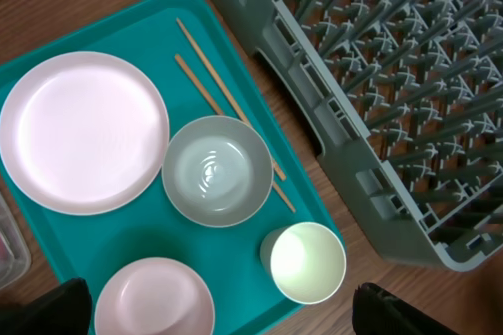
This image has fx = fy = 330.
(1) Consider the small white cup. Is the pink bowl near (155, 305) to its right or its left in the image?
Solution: Left.
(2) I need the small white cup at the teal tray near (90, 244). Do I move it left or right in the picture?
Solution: Left.
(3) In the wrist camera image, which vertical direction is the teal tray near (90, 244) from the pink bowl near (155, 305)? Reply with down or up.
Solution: Up.
